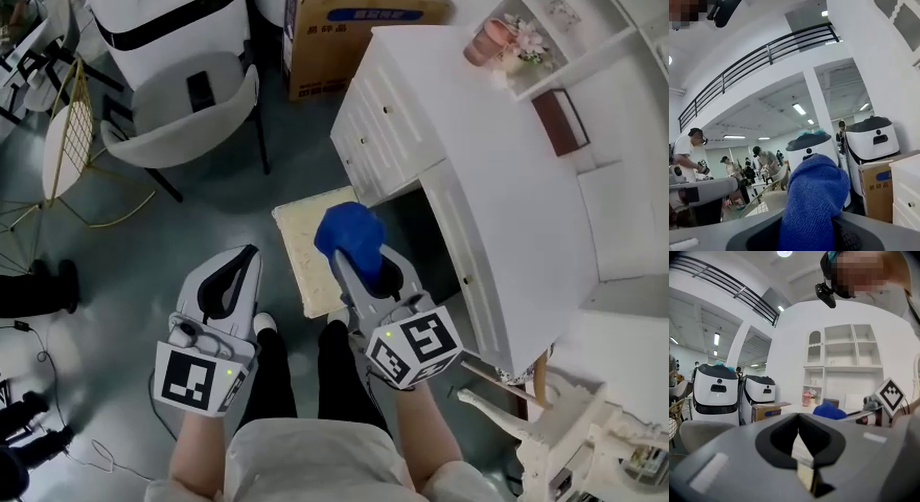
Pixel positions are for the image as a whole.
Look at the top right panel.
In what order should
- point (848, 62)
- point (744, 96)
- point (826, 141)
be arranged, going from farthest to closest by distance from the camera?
point (744, 96) → point (848, 62) → point (826, 141)

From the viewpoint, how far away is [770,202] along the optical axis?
1.460 feet

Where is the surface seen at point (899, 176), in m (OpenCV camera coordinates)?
(0.469, 0.200, 0.334)

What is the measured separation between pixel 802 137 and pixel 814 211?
1005 millimetres

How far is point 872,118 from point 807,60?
1.65 metres

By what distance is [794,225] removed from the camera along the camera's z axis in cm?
6.5

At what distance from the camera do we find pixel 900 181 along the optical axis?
1.064ft

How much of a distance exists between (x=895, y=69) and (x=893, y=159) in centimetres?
89.4

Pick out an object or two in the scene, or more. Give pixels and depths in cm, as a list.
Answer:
- cloth (810, 212): 6.9 cm

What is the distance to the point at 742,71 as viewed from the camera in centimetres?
269.6

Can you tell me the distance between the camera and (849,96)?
13.568 ft

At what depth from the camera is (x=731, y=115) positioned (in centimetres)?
331.0

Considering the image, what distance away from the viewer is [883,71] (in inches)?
42.29

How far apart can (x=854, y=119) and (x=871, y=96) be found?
4466 millimetres

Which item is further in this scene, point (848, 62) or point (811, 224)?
point (848, 62)

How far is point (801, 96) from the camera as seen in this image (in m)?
3.49

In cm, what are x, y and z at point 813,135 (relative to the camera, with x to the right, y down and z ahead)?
(18.3, 8.9, 106.0)
